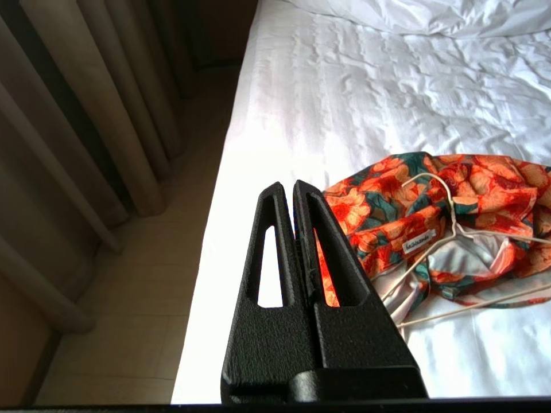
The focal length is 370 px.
[INFO] real distance the surface at (x=507, y=198) to the surface at (x=531, y=163) (cm): 13.5
[INFO] real distance the surface at (x=272, y=269) to the surface at (x=33, y=58) (cm): 78.5
[INFO] real distance the surface at (x=536, y=124) to the surface at (x=80, y=215) (cm): 114.9
